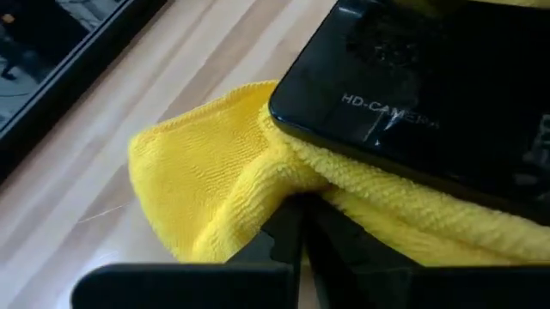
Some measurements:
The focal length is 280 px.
**Question:** Report the point-to-point distance between the spot at pixel (110, 168) and the spot at pixel (90, 190). (Unit: cm)
**Answer:** 1.9 centimeters

**Question:** Guess how far the spot at pixel (76, 257) is from the lens. (Unit: cm)
**Answer:** 15.9 centimeters

**Question:** Report the point-to-point distance between the spot at pixel (69, 190) and the spot at pixel (192, 42). (Unit: cm)
**Answer:** 13.8 centimeters

**Question:** how far away is the spot at pixel (64, 278) from the camera in this shot
(Unit: cm)
**Answer:** 15.5 centimeters

**Question:** how far away is the spot at pixel (90, 190) from the camera in this shot
(Unit: cm)
**Answer:** 18.1 centimeters

**Question:** How far off is the spot at pixel (69, 190) from whoever took this picture? (Unit: cm)
**Answer:** 18.9 centimeters

